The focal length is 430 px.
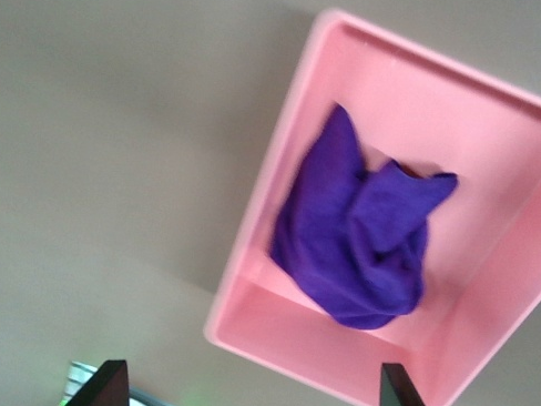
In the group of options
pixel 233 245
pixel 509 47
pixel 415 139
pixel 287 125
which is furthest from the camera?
pixel 233 245

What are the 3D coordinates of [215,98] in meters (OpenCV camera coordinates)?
(-0.054, -0.104, 0.432)

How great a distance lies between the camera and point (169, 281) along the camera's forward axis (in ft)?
1.803

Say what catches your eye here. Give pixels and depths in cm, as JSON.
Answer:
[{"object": "pink bin", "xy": [275, 170], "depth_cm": 34.2}, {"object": "cloth", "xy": [357, 236], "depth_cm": 41.7}]

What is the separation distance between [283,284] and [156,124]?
0.759 feet

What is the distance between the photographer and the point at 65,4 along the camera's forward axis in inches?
16.76

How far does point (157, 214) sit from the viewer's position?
50.9cm

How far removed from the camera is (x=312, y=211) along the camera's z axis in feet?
1.409

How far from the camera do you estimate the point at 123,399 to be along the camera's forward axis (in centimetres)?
14.6

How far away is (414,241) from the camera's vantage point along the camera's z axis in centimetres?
42.8

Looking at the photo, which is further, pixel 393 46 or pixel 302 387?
pixel 302 387

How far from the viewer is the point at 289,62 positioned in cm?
40.2

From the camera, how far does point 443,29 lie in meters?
0.359

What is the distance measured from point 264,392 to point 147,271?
9.36 inches

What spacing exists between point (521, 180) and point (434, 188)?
0.297 feet

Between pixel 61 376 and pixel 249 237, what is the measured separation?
20.02 inches

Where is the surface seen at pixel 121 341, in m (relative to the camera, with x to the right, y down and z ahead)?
(-0.214, 0.199, 0.619)

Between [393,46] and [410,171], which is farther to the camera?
[410,171]
